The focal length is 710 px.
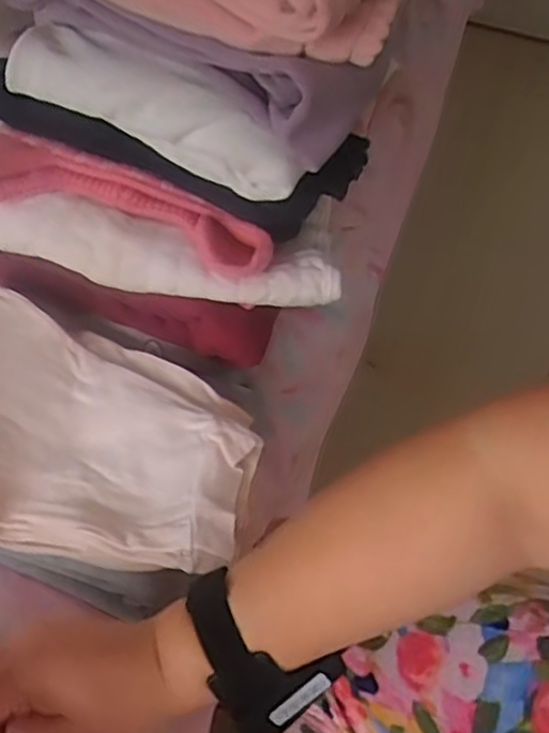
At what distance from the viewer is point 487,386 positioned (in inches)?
79.13

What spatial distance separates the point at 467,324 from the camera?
1890 millimetres

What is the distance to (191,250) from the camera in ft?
1.54

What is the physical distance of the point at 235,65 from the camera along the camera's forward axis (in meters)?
0.40

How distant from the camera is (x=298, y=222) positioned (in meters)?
0.50

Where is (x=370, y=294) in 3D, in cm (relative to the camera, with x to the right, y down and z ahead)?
(10.2, -7.8, 78.5)

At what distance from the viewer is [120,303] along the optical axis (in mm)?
527

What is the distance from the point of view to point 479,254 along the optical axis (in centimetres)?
178.5

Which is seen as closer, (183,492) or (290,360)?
(183,492)

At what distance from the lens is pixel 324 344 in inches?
27.09

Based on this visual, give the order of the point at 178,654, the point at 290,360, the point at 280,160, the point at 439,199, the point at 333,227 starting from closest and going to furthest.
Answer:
the point at 178,654 < the point at 280,160 < the point at 290,360 < the point at 333,227 < the point at 439,199

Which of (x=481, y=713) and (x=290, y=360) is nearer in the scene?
(x=481, y=713)

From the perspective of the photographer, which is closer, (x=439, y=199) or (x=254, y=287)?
(x=254, y=287)

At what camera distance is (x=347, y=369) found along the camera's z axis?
2.409ft

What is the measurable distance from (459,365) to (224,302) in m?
1.56

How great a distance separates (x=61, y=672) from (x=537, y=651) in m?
0.28

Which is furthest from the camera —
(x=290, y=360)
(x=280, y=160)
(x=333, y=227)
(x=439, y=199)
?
(x=439, y=199)

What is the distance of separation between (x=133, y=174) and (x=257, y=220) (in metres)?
0.09

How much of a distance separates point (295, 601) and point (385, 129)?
2.036 feet

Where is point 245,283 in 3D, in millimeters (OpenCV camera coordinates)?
(-20, -55, 470)

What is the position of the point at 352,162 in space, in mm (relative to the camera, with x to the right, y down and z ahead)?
(54, -144, 512)

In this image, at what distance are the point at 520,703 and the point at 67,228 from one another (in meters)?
0.40

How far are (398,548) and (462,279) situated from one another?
1.54 meters
